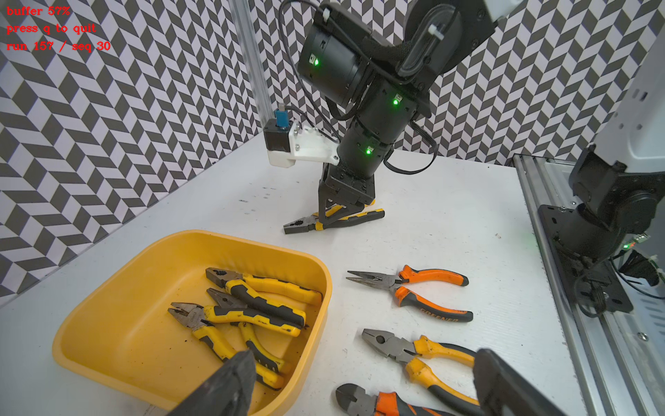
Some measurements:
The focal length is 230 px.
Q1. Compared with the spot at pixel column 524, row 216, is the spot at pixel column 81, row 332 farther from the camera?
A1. No

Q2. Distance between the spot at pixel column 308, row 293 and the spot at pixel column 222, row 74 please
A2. 21.9in

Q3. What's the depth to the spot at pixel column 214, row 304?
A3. 12.4in

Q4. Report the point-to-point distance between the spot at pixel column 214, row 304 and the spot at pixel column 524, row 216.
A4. 20.9in

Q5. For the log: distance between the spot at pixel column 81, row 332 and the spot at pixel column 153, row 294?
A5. 2.8in

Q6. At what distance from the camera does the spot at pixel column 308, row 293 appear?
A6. 12.0in

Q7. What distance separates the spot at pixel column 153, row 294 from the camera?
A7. 12.1in

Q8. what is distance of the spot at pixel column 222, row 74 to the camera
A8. 22.2in

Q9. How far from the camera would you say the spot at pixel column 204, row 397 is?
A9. 2.6in

